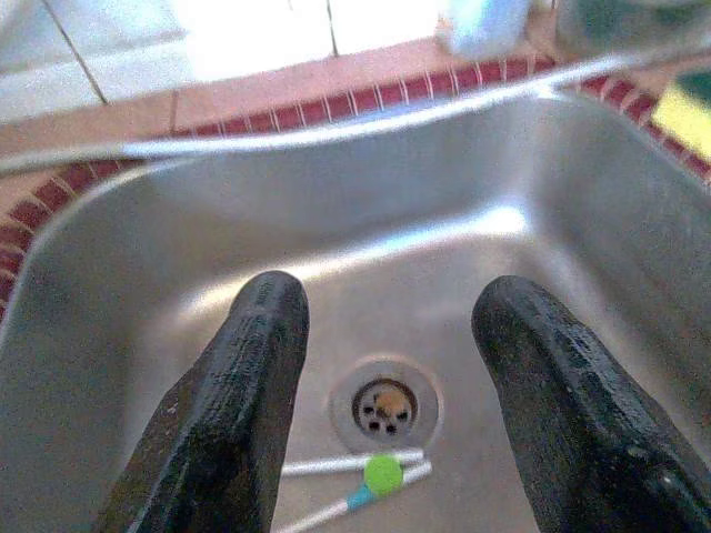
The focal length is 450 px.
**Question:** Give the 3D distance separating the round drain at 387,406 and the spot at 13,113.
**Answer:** 35.9 centimeters

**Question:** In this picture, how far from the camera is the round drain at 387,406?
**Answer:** 34.5 centimeters

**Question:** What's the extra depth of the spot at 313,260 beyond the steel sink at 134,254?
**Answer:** 7.7 centimeters

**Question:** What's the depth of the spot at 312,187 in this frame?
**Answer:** 34.5 centimeters

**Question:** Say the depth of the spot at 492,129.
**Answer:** 33.3 centimeters

